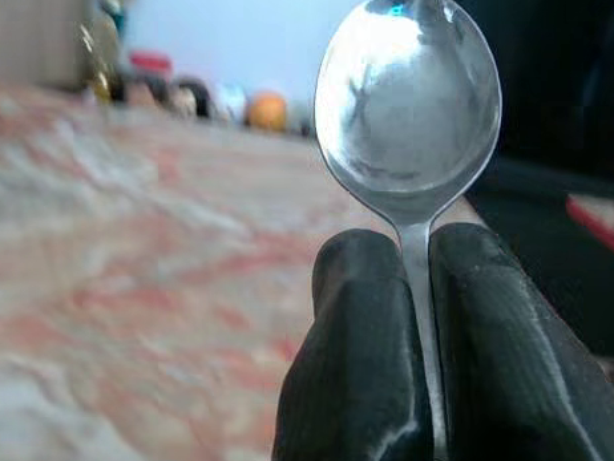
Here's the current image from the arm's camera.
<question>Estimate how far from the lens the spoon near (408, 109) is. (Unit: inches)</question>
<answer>4.8</answer>
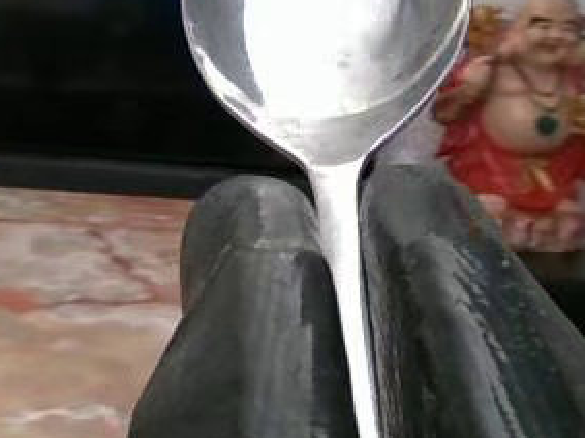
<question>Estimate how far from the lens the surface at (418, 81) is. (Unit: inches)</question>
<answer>4.7</answer>
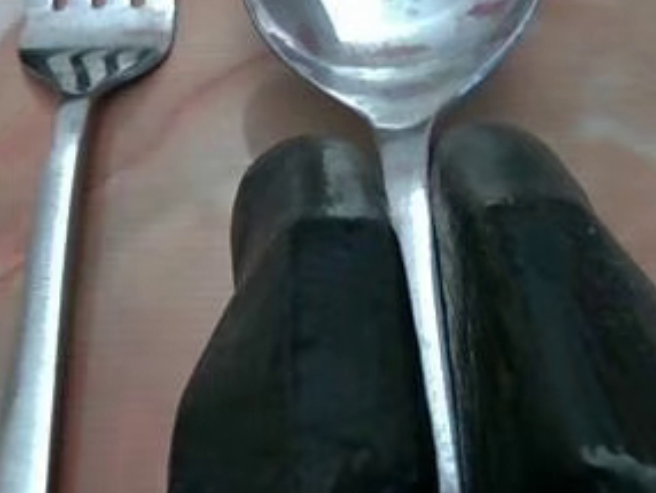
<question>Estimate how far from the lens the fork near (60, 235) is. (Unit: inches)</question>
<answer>4.4</answer>
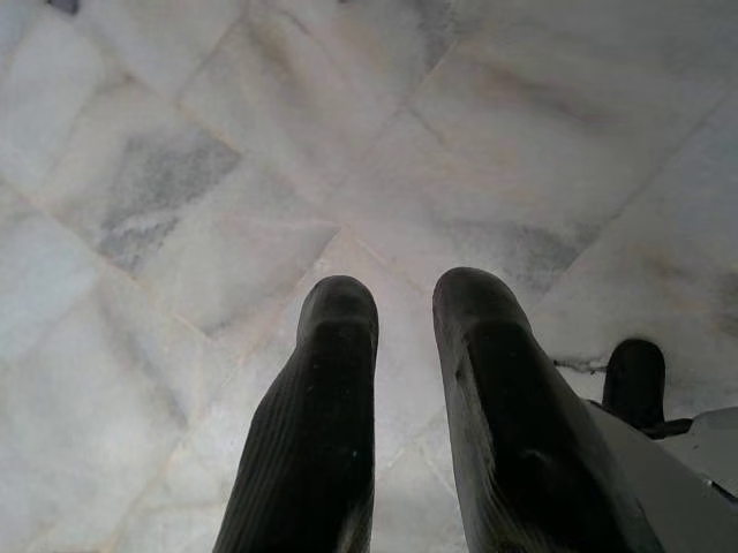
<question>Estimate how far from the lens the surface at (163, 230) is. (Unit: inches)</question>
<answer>27.8</answer>
